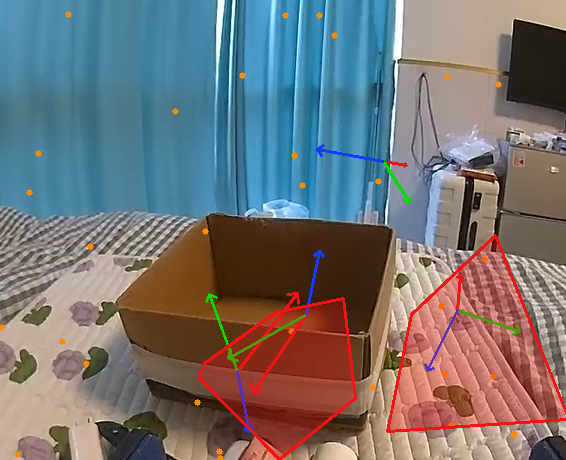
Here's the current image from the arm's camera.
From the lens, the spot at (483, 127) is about 196 centimeters away.
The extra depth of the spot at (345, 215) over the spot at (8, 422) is 208 centimeters.
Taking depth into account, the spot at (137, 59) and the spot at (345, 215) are 137 centimeters apart.
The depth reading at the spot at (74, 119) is 134 centimeters.
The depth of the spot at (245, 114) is 238 centimeters.
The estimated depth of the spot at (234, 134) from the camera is 239 centimeters.
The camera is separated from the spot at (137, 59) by 158 centimeters.
